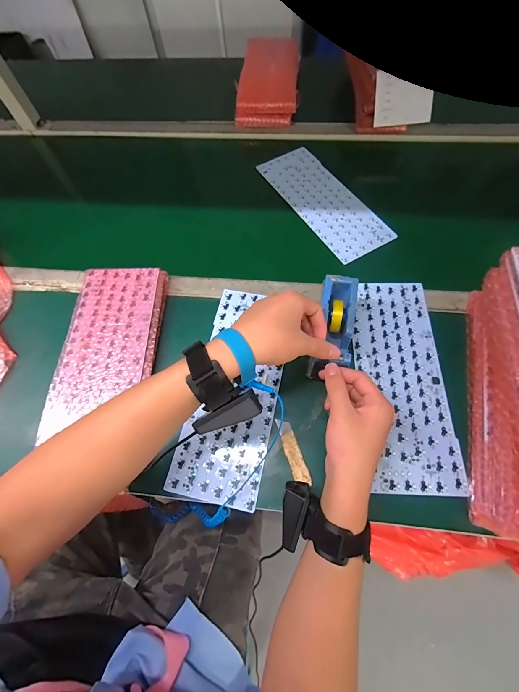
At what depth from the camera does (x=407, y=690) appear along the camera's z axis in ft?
2.959

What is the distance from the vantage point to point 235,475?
0.389 meters

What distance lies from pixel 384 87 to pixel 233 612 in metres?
0.939

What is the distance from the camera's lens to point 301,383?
43.3cm

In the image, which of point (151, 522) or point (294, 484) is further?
point (151, 522)

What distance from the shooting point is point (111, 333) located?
451 mm

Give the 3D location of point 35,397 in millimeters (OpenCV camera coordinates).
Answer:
(-341, 78, 456)

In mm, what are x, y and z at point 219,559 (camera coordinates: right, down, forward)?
(-61, 325, 458)

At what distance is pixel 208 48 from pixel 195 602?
2.438m

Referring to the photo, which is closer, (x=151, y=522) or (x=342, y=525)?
(x=342, y=525)

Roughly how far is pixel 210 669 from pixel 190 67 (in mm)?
1125

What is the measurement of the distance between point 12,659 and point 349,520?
1.528ft

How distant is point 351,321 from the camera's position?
0.389 metres

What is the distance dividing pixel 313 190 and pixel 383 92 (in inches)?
8.60

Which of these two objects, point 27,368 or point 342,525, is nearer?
point 342,525

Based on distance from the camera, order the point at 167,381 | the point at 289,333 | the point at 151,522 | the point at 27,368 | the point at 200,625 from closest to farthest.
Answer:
the point at 167,381, the point at 289,333, the point at 200,625, the point at 27,368, the point at 151,522

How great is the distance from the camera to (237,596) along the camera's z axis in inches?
18.00

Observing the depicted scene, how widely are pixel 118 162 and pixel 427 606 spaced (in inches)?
60.47

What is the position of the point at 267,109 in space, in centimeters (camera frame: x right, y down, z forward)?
(1.7, -51.6, 65.6)

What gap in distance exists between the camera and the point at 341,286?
0.425 meters

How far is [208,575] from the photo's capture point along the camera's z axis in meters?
0.446

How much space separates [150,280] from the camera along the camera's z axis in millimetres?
490

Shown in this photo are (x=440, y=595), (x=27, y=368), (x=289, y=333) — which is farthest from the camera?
(x=440, y=595)
